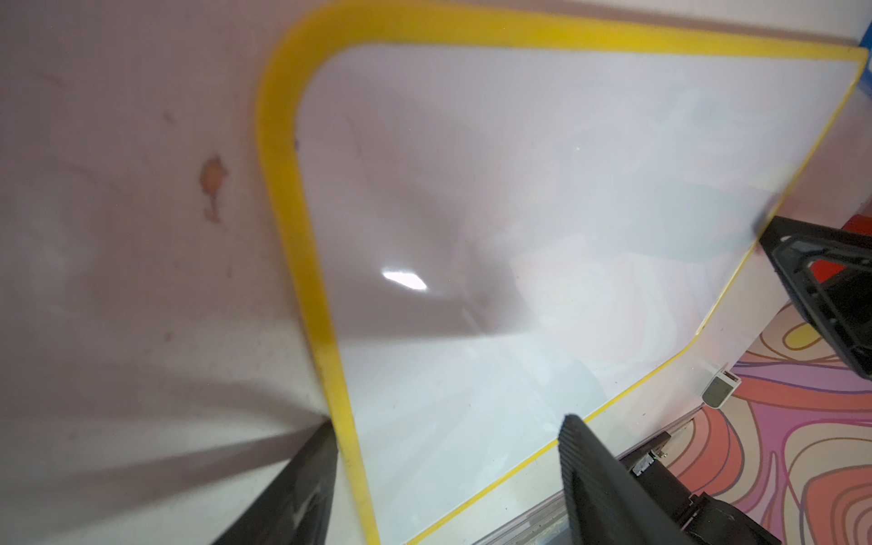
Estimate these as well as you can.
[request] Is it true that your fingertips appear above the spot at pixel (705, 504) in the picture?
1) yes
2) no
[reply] 1) yes
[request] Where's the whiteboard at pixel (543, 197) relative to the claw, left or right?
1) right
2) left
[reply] 1) right
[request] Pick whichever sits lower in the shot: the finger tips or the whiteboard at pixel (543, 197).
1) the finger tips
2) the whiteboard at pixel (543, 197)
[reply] 1) the finger tips
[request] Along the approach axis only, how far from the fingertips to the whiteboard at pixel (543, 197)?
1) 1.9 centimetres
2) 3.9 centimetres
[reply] 1) 1.9 centimetres
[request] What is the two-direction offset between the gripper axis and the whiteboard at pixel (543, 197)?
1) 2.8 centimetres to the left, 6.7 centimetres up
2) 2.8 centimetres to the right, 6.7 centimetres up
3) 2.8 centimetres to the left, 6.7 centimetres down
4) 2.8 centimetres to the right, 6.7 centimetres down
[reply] 2) 2.8 centimetres to the right, 6.7 centimetres up
